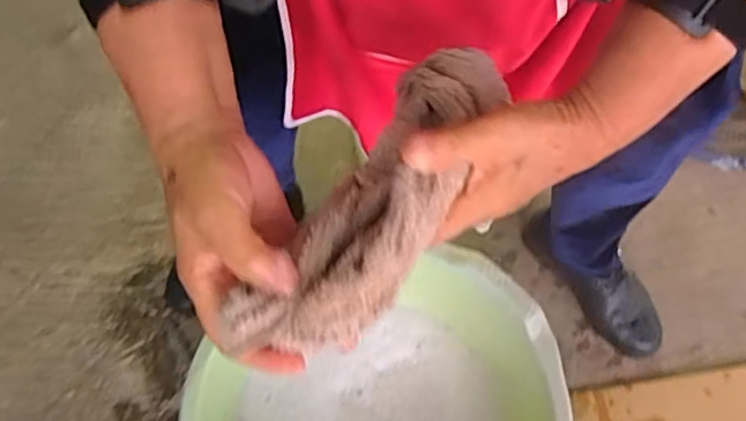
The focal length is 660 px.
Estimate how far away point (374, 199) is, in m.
0.349
